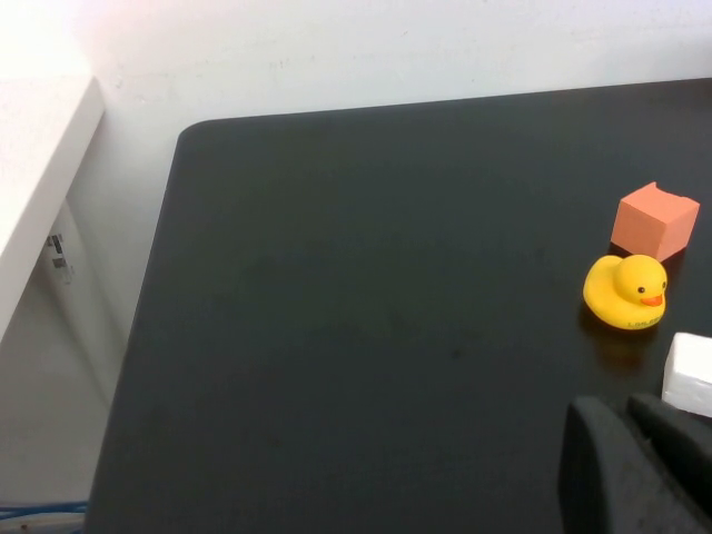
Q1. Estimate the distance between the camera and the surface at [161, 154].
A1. 0.718 metres

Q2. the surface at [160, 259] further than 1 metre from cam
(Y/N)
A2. N

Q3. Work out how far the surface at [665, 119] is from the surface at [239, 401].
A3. 0.478 metres

